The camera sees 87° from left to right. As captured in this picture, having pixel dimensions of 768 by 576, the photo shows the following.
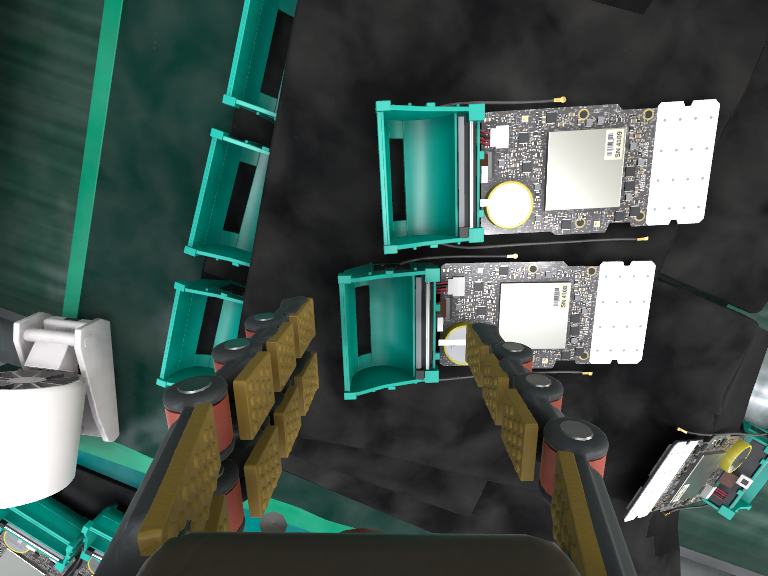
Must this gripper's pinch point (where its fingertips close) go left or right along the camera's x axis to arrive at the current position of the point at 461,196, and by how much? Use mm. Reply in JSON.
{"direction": "right", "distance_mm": 37}

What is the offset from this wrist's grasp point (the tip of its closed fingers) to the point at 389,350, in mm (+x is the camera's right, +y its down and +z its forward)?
(1, 8, 75)

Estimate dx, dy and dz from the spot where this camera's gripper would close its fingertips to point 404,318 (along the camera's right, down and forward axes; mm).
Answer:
(9, -12, 64)

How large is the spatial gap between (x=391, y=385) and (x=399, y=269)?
64mm

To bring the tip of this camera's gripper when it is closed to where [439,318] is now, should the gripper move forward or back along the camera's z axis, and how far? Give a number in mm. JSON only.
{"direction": "forward", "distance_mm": 57}

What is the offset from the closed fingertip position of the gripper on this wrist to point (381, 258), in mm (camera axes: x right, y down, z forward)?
(-4, -47, 68)

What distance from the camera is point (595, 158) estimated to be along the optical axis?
212 millimetres

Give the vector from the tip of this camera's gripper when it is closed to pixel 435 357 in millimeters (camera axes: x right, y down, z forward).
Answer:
(27, 10, 63)

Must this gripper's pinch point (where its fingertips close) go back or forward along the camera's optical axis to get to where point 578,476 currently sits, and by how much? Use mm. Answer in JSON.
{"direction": "back", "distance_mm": 79}

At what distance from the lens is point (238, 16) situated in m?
0.233

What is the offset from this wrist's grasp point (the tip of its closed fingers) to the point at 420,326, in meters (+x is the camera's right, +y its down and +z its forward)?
(0.018, -0.009, 0.056)

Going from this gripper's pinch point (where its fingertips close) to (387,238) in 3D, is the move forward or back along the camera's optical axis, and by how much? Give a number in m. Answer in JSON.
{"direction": "forward", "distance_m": 0.026}

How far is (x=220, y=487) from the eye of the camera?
0.340 ft

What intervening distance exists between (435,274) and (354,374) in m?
0.076

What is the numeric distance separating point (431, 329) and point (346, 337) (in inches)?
1.97

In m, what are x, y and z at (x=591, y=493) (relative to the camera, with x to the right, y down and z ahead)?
(0.043, 0.042, 0.083)

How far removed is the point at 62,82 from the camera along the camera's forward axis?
317mm

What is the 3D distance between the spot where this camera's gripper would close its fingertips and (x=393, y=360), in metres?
0.077

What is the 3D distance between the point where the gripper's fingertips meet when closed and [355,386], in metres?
0.062

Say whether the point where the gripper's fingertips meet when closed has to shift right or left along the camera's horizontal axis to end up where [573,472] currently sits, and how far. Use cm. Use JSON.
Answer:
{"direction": "right", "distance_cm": 3.9}
